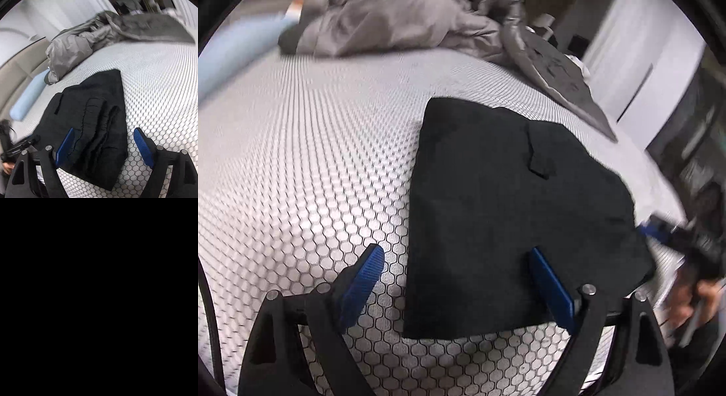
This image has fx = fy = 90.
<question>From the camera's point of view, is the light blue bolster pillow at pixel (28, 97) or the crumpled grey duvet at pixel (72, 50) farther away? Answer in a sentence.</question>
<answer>As for the crumpled grey duvet at pixel (72, 50) and the light blue bolster pillow at pixel (28, 97), the farther away is the light blue bolster pillow.</answer>
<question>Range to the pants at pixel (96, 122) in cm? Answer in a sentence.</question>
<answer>Seen from the camera, the pants at pixel (96, 122) lies at a depth of 15.6 centimetres.</answer>
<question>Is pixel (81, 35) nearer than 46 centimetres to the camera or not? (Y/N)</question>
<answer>N</answer>
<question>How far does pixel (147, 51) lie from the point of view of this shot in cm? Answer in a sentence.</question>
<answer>The distance from the camera to pixel (147, 51) is 33.1 centimetres.</answer>
